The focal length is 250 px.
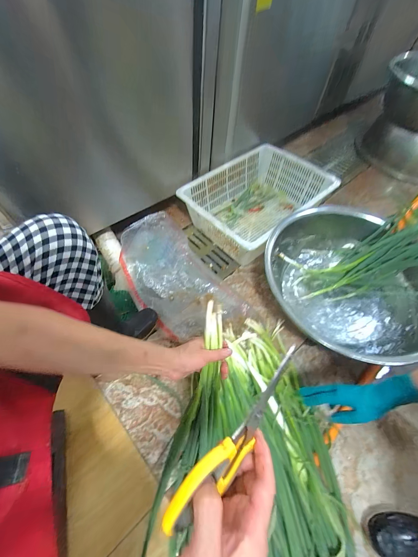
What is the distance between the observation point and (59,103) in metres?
0.98

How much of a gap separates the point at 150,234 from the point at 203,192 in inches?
11.90

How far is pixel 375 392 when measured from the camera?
0.51 metres

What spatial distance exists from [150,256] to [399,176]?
1.47m

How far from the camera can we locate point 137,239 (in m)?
1.01

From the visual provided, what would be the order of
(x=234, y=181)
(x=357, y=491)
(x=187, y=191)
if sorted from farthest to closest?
(x=234, y=181), (x=187, y=191), (x=357, y=491)

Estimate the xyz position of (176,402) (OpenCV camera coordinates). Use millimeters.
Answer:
(-94, 366, 723)

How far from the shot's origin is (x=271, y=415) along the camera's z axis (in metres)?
0.63

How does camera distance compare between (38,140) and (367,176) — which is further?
(367,176)

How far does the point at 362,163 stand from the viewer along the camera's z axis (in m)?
1.48

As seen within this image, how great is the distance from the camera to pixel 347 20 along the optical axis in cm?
113.4

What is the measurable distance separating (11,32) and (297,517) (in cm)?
147.6

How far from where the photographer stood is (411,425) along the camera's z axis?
70.7 centimetres

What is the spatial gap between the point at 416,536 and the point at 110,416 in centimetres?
77.8

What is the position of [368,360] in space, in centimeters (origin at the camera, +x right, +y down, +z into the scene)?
(41.3, 21.2, 63.5)

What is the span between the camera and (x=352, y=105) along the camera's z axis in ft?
5.46

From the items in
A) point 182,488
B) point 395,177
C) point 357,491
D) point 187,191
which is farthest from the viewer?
point 395,177

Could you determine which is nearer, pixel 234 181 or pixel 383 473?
pixel 383 473

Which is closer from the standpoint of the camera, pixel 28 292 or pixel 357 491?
pixel 28 292

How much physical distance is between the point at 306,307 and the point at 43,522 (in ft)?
2.69

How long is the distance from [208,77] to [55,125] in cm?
68.3

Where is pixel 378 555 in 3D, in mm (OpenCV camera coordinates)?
(392, 640, 568)

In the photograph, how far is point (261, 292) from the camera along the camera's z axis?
36.84 inches
